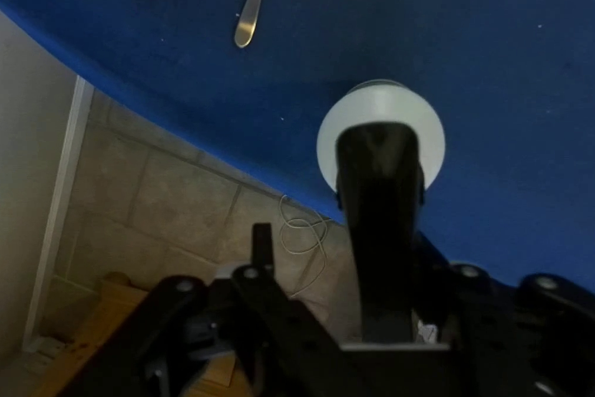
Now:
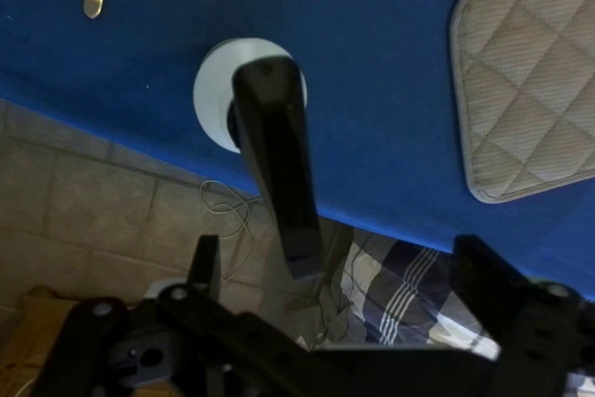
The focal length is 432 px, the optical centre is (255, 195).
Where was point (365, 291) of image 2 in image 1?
hidden
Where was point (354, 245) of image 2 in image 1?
hidden
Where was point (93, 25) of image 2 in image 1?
[240, 54]
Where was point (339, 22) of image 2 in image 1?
[497, 70]
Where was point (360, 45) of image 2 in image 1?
[517, 97]
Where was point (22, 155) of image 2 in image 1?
[119, 148]
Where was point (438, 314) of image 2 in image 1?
hidden
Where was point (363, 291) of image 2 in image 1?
hidden
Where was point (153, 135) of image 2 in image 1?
[279, 167]
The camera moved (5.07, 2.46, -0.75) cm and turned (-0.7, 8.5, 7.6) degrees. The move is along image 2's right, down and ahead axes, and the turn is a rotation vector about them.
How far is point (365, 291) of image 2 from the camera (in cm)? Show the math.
Match in image 1: hidden, so can't triangulate
Estimated depth: about 94.1 cm
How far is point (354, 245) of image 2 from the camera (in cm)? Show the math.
Match in image 1: hidden, so can't triangulate
Estimated depth: about 102.3 cm
